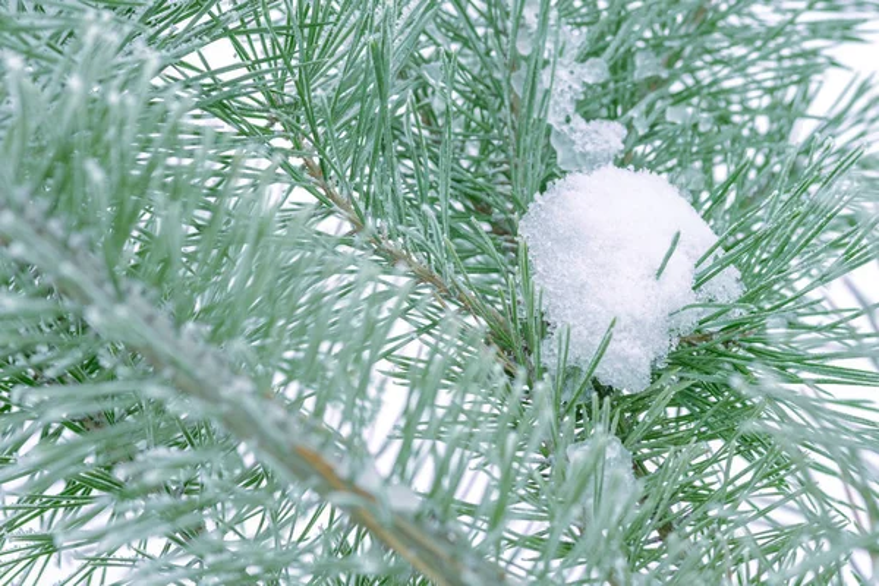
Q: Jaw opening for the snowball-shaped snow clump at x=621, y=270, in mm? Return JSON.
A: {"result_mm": 68}
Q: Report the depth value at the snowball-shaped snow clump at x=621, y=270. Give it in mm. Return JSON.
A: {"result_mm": 451}
